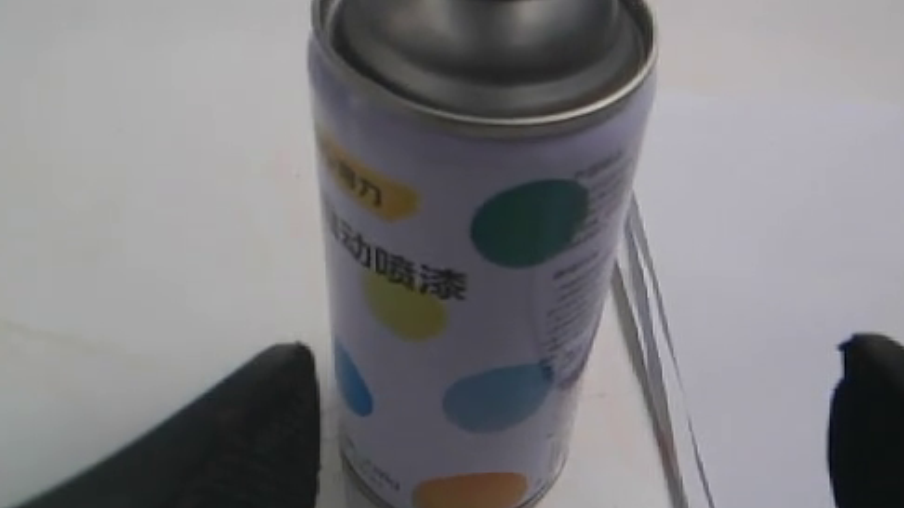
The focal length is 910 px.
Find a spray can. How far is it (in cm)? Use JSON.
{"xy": [484, 53], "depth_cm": 13.7}
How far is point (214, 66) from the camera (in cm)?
33.5
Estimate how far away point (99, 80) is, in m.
0.322
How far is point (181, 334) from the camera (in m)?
0.253
